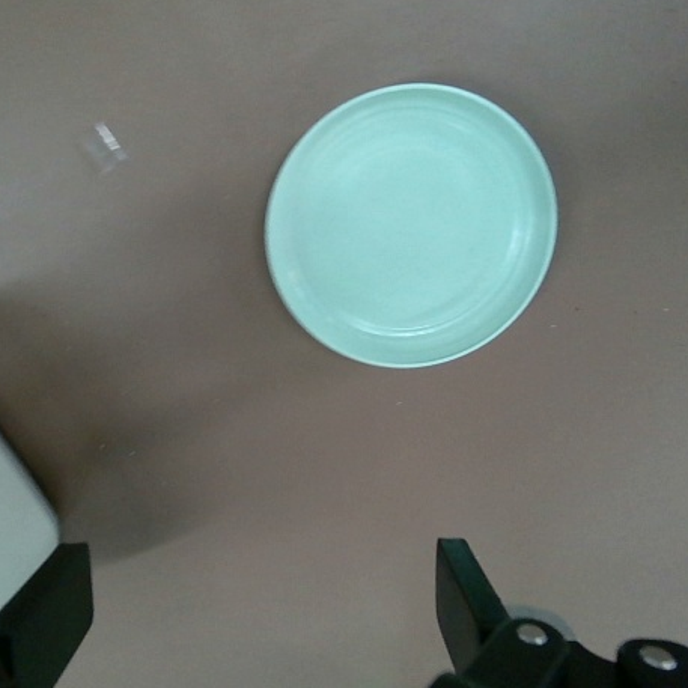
### What's the blue plate at (411, 214)'s width? Tell me briefly.
The span of the blue plate at (411, 214) from edge to edge is 20.3 cm.

### Guess how far the blue plate at (411, 214) is from the lens. Tell me briefly.
In this image, the depth of the blue plate at (411, 214) is roughly 41.9 cm.

